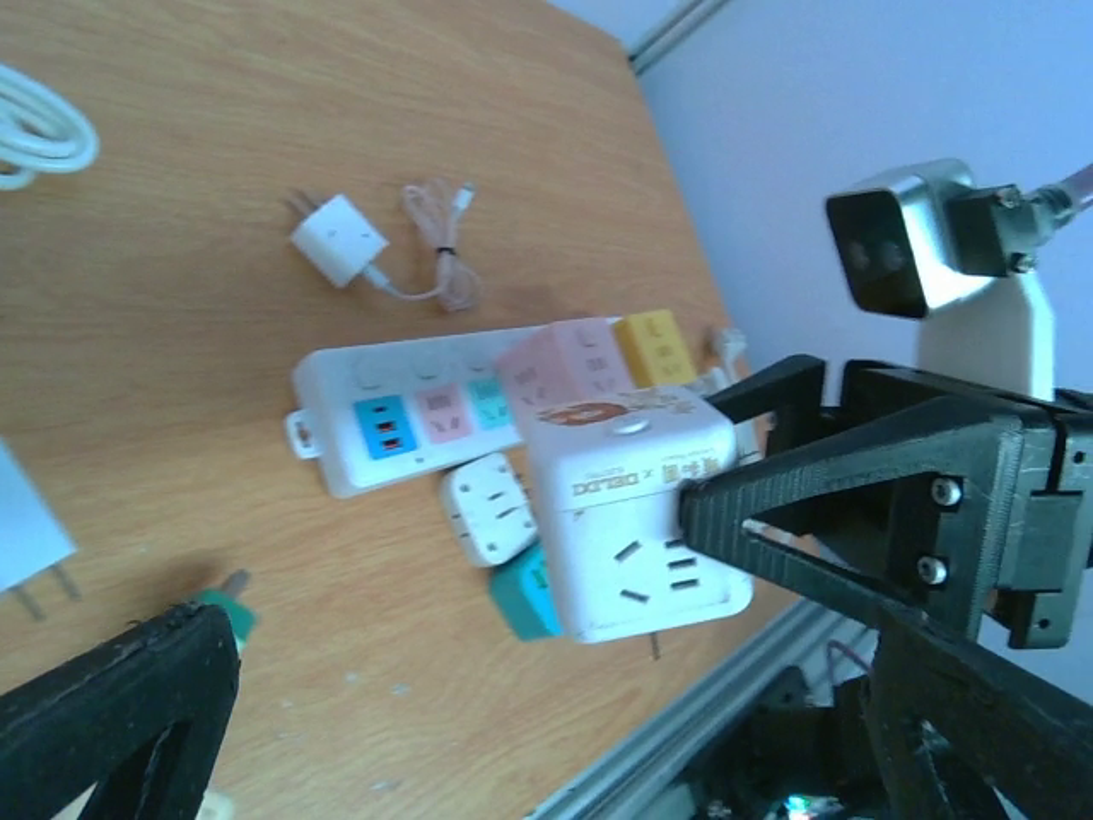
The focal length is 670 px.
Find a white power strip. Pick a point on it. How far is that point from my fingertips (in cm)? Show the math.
Where the fingertips would meet: pixel (545, 641), depth ≈ 9.5 cm
White power strip: pixel (342, 385), depth ≈ 36.0 cm
Ahead = object depth - fingertip depth = 36.0 - 9.5 = 26.5 cm
Right of the fingertips ≈ -10.8 cm
Down from the fingertips ≈ -4.4 cm
Straight-line distance = sqrt(ahead^2 + right^2 + down^2) = sqrt(26.5^2 + (-10.8)^2 + (-4.4)^2) = 29.0 cm
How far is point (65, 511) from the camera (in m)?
0.281
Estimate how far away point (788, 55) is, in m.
0.764
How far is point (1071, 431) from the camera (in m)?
0.160
